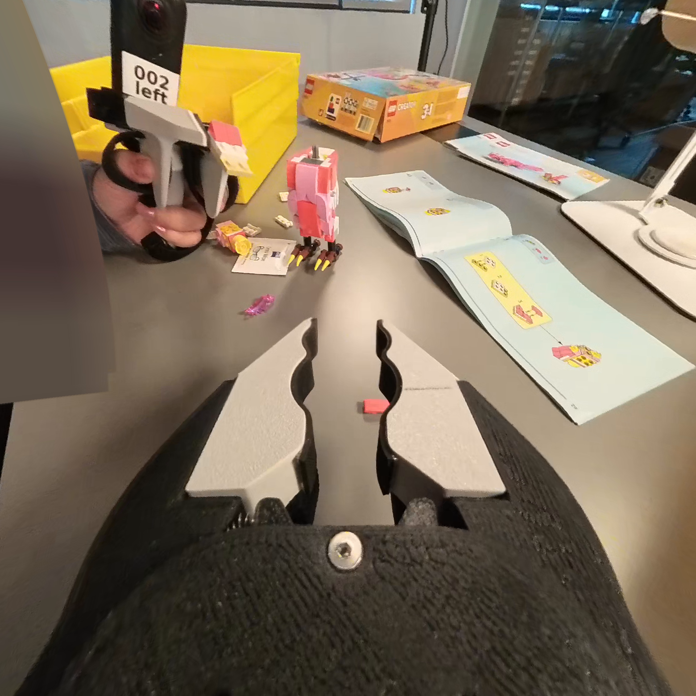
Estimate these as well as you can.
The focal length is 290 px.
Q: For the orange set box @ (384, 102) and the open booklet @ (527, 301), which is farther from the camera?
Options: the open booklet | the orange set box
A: the orange set box
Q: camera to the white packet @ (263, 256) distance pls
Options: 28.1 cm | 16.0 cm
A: 28.1 cm
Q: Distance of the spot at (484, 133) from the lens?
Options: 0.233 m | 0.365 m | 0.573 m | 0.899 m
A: 0.573 m
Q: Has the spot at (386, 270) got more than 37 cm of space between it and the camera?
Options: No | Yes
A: No
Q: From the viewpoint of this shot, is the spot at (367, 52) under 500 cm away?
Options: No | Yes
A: Yes
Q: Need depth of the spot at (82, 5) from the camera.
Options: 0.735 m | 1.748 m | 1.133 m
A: 1.748 m
